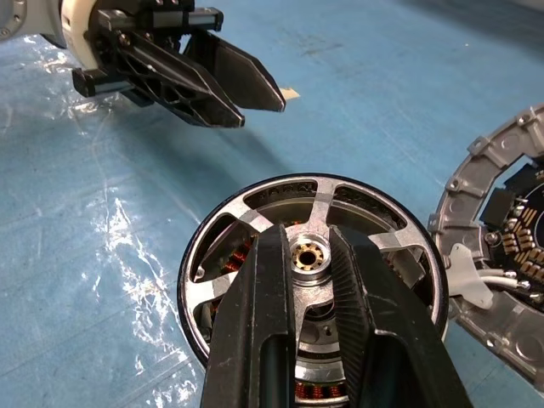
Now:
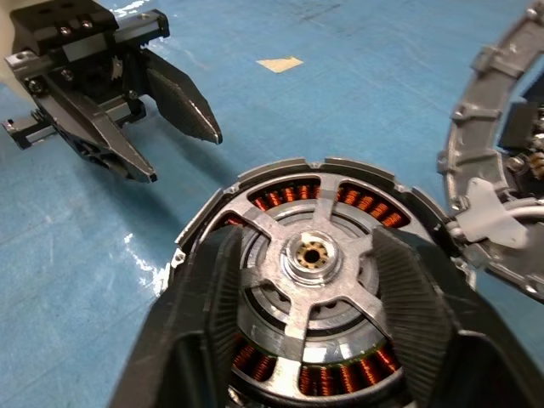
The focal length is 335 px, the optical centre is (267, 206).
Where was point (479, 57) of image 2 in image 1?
[476, 143]
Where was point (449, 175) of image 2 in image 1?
[437, 235]
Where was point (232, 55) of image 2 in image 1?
hidden
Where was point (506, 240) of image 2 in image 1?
[476, 300]
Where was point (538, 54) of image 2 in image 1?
[521, 155]
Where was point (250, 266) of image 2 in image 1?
hidden
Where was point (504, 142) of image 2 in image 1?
[485, 218]
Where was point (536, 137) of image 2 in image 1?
[511, 220]
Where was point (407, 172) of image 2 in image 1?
hidden
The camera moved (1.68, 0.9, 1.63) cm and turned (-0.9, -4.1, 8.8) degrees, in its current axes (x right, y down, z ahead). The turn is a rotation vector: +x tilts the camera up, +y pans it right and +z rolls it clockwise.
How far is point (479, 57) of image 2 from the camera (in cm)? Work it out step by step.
In image 1: (476, 143)
Lens distortion: small
Corrected for the turn = (476, 143) rotated by (0.9, 4.1, -8.8) degrees = (498, 100)
Parallax in y = 100 - 57 = 43 px
Pixels from centre = 100 - 206 = -106 px
Depth = (focal length · move down - pixels from centre · move ahead) / parallax = (335 · 0.9 - (-106) · 1.63) / 43 = (301.5 - (-172.78)) / 43 = 474.28 / 43 = 11.0 cm
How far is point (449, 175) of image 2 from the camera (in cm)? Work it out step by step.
In image 1: (437, 235)
Lens distortion: small
Corrected for the turn = (437, 235) rotated by (0.9, 4.1, -8.8) degrees = (470, 202)
Parallax in y = 202 - 175 = 27 px
Pixels from centre = 202 - 206 = -4 px
Depth = (focal length · move down - pixels from centre · move ahead) / parallax = (335 · 0.9 - (-4) · 1.63) / 27 = (301.5 - (-6.52)) / 27 = 308.02 / 27 = 11.4 cm
